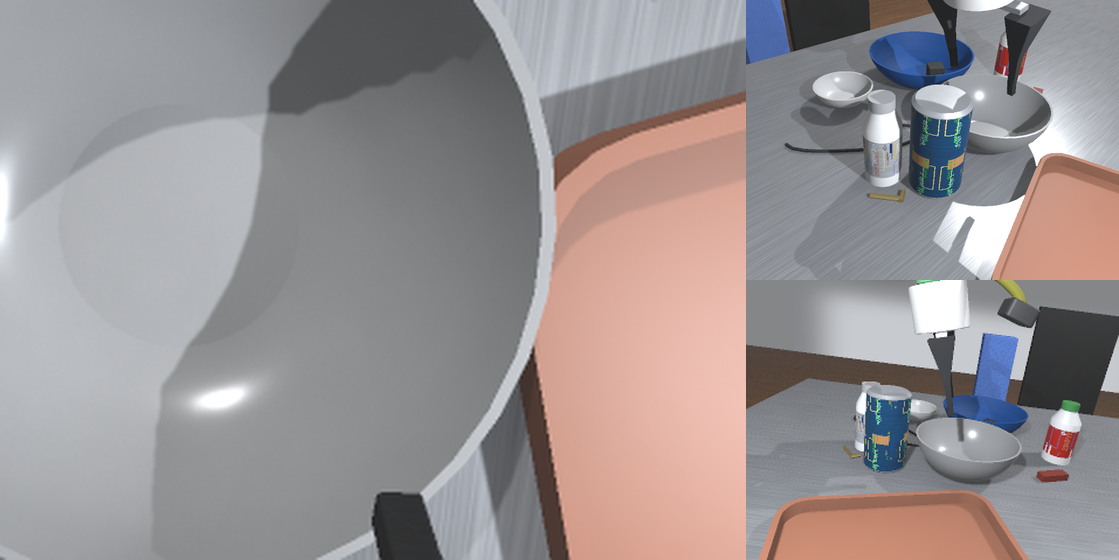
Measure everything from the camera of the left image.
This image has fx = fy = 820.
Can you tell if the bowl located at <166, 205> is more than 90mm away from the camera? yes
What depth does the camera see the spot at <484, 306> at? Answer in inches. 8.1in
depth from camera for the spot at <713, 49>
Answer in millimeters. 250mm
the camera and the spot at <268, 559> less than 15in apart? yes
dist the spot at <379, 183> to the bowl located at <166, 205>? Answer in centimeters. 5.8cm
